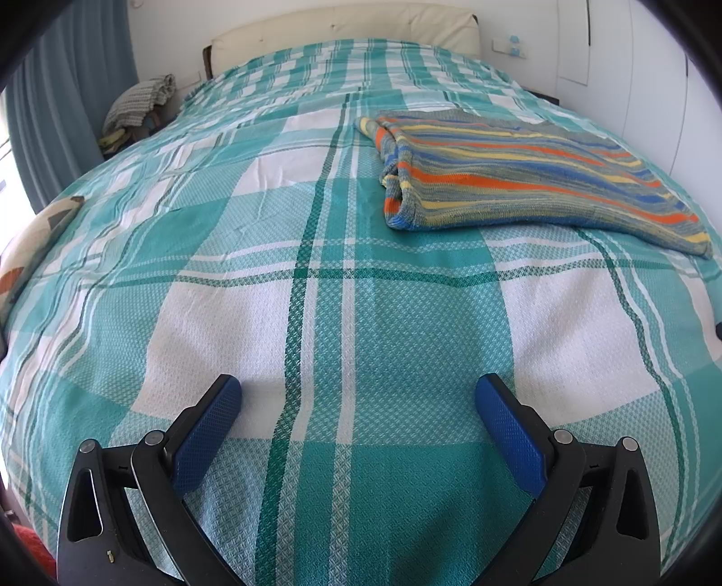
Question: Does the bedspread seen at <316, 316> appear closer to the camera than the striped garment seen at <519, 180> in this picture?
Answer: yes

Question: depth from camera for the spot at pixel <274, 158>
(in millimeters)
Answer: roughly 236 millimeters

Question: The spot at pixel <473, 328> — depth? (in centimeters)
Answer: roughly 9.8 centimeters

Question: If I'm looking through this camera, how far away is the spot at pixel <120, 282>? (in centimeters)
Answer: roughly 14.2 centimeters

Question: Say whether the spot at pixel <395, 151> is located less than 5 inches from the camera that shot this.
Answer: no

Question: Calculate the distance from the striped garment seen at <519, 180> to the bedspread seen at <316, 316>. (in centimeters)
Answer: roughly 17.1 centimeters

